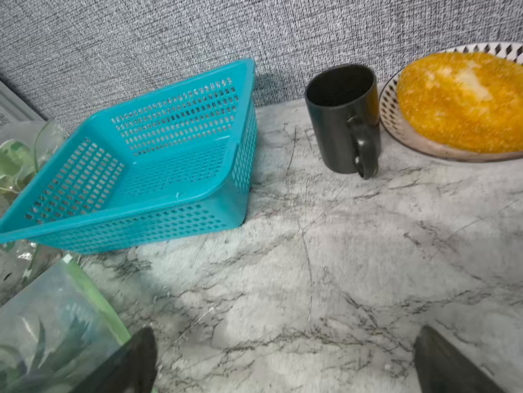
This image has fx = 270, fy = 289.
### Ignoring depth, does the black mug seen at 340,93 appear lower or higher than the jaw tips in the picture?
higher

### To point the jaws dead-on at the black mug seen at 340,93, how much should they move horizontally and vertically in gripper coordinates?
right by 0.066 metres; up by 0.040 metres

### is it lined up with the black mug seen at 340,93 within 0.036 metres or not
no

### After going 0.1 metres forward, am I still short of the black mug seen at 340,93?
yes

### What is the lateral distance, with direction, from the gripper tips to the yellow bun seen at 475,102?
right by 0.187 metres

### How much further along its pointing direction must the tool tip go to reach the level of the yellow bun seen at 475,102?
0.216 metres

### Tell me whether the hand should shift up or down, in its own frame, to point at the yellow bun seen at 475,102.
up

